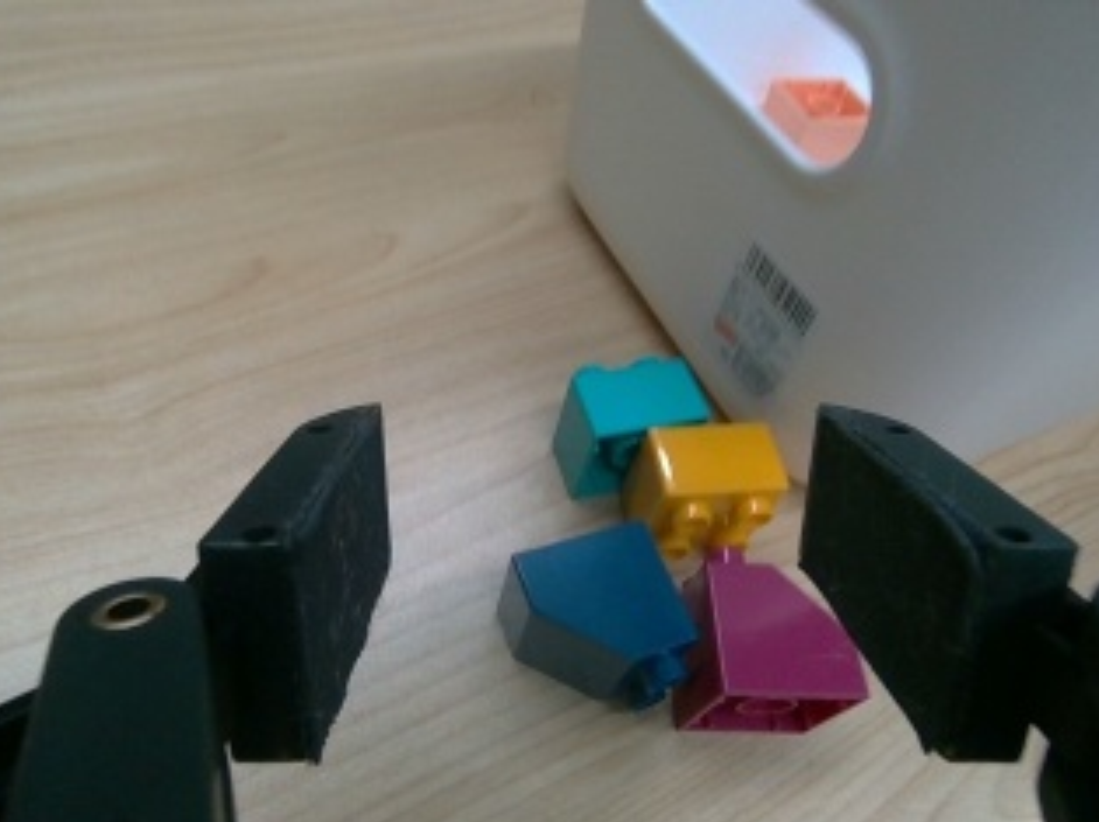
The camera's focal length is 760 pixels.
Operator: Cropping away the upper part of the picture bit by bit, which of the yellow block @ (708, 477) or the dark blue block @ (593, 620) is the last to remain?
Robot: the dark blue block
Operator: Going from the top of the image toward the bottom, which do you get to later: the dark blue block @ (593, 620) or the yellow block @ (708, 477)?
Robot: the dark blue block
